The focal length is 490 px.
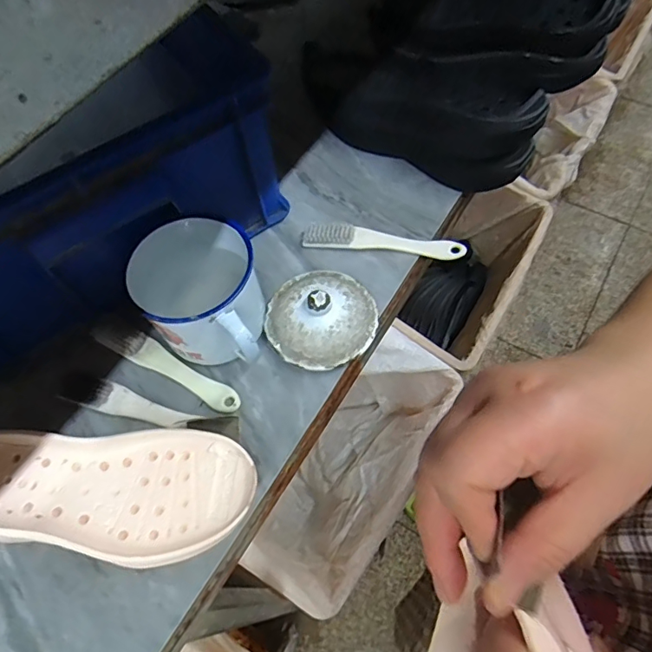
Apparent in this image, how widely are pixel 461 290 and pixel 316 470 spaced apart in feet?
1.84

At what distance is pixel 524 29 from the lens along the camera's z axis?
1.853 feet

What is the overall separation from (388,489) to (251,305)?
0.53 m

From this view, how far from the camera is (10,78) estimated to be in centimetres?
9.0

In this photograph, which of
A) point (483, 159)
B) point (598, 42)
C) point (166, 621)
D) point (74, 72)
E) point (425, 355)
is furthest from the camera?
point (425, 355)

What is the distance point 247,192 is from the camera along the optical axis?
18.65 inches

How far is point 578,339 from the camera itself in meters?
1.44

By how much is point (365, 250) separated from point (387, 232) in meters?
0.04

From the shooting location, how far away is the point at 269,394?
437 millimetres

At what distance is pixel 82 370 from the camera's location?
1.496 feet

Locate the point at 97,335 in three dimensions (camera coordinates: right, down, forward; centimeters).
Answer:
(-21.8, 0.9, 46.5)

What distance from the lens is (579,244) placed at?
1657 mm

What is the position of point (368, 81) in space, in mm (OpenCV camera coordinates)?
(48, -281, 556)

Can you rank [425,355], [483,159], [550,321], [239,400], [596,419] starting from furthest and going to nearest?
[550,321] → [425,355] → [483,159] → [239,400] → [596,419]

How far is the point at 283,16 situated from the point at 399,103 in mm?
361

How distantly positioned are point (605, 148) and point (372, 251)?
1.80 metres

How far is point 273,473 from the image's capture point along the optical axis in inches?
15.92

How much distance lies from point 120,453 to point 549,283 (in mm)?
1497

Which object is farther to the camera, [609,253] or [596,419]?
[609,253]

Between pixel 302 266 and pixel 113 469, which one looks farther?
pixel 302 266

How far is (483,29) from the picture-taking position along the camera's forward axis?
57.2cm

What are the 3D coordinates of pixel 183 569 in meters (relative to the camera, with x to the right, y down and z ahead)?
(-0.109, 0.186, 0.376)

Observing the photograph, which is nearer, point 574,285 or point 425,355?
point 425,355
